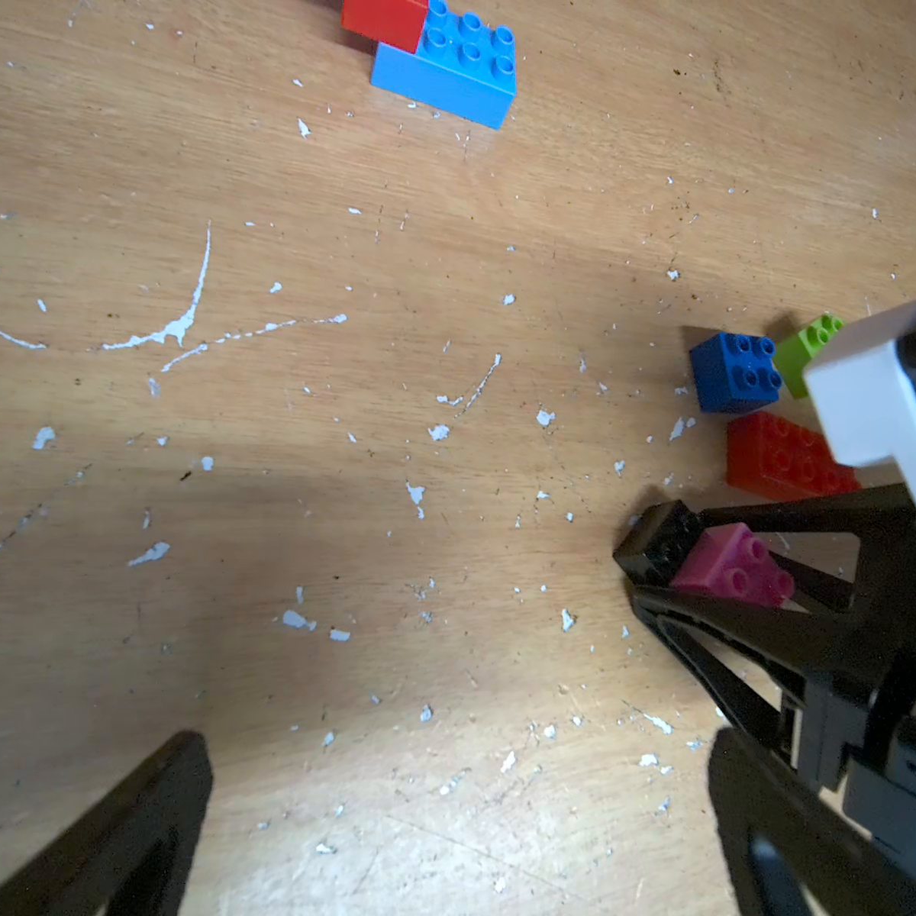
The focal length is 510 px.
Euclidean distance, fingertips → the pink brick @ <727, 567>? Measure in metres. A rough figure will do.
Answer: roughly 0.15 m
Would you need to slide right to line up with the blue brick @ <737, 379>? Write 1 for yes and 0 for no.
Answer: 1
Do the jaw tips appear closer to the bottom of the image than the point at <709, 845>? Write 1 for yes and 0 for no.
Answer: 0.
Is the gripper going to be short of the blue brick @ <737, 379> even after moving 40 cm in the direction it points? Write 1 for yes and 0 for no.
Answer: 0
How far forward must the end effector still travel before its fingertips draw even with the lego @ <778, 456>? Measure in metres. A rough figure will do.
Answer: 0.15 m.
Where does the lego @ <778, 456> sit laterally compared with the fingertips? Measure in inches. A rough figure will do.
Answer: 6 in to the right, approximately.
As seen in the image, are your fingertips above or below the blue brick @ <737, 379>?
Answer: The fingertips appear below the blue brick @ <737, 379> in the image.
